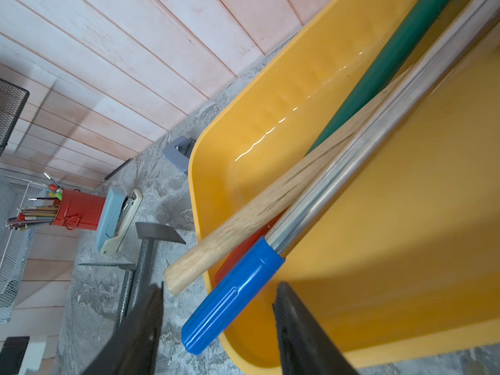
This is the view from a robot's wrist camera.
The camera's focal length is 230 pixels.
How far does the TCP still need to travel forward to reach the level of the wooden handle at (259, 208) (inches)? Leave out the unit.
3.9
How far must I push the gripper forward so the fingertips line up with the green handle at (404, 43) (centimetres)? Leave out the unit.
16.7
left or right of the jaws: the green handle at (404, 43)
right
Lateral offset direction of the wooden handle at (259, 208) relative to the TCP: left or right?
right
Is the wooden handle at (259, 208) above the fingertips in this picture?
yes
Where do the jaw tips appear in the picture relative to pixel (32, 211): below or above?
below
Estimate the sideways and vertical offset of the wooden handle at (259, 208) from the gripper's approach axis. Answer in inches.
right 1.3 / down 1.2
